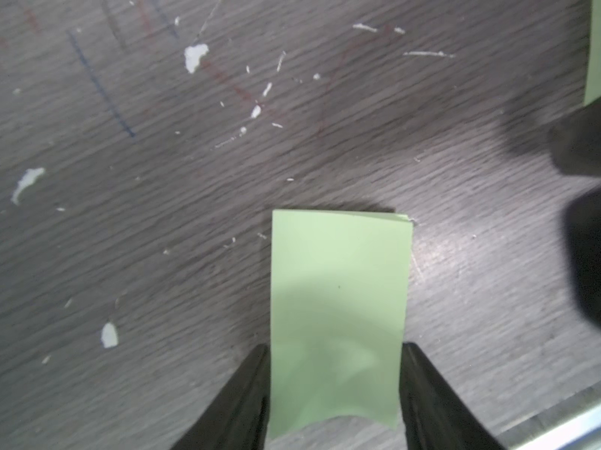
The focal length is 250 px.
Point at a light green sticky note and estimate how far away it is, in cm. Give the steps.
Location: (340, 255)
Edge pixels: (271, 323), (403, 326)
Span in pixels = sqrt((403 - 271)^2 + (326 - 323)^2) = 132 px
Physical span: about 4.6 cm
Depth = focal length * physical span / span in pixels = 250 * 4.6 / 132 = 8.7 cm
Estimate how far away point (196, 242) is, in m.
0.098
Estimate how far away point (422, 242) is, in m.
0.104
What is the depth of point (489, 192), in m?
0.107
